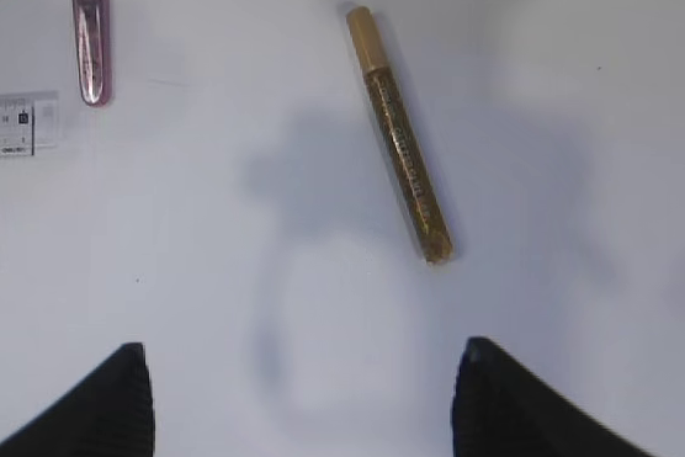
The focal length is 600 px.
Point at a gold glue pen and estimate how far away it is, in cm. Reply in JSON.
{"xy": [401, 134], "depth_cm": 28.9}
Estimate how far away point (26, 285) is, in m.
0.315
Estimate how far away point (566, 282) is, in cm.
29.1
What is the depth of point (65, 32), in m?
0.318
